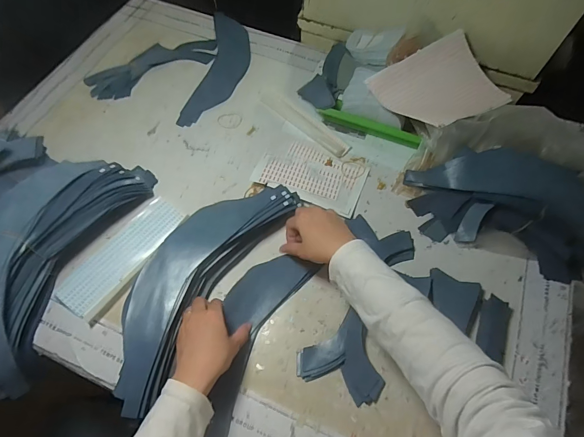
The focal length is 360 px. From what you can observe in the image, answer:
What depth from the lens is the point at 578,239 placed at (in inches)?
20.69

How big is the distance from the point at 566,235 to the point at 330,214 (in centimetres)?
34.8

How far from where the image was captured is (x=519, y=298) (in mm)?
518

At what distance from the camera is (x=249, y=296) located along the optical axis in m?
0.504

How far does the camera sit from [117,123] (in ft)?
2.171

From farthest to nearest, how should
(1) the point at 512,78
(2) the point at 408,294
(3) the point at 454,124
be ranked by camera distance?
1. (1) the point at 512,78
2. (3) the point at 454,124
3. (2) the point at 408,294

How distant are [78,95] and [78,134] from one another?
4.14 inches

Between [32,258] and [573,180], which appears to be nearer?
[32,258]

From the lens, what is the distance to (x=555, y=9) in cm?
55.0

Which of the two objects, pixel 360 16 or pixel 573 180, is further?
pixel 360 16

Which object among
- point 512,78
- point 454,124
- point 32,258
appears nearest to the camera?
point 32,258

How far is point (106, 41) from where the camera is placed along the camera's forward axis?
76.5cm

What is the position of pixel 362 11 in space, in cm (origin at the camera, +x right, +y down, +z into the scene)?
(13.5, -40.1, 68.9)

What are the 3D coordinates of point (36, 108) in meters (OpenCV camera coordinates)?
(-0.480, -0.208, 0.670)

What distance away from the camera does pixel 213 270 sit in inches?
20.04

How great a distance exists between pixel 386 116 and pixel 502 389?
1.392ft

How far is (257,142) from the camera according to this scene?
65.0cm

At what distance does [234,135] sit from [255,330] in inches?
13.98

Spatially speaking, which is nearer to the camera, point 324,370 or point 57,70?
point 324,370

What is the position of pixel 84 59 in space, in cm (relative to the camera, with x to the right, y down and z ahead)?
(-43.2, -33.2, 74.2)

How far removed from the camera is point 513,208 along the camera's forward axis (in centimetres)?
53.2

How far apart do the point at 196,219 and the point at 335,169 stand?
0.255 metres

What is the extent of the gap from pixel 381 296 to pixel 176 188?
1.277 ft
